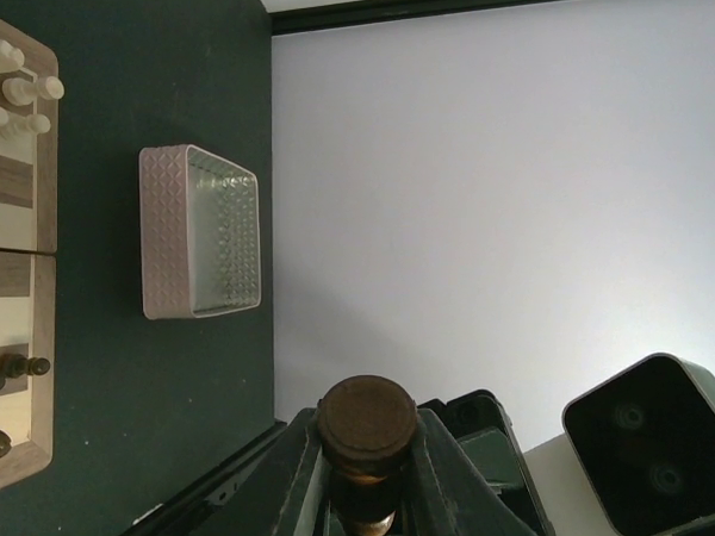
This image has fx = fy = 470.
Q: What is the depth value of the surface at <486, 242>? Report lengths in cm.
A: 78.1 cm, roughly.
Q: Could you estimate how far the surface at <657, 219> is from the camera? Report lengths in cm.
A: The depth is 73.5 cm.
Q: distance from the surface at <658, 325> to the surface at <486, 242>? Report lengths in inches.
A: That's roughly 11.7 in.
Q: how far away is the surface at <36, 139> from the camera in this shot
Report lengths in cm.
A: Approximately 31.2 cm.
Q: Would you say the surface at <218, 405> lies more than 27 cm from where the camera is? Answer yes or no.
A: yes
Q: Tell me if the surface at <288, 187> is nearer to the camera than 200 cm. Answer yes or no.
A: yes
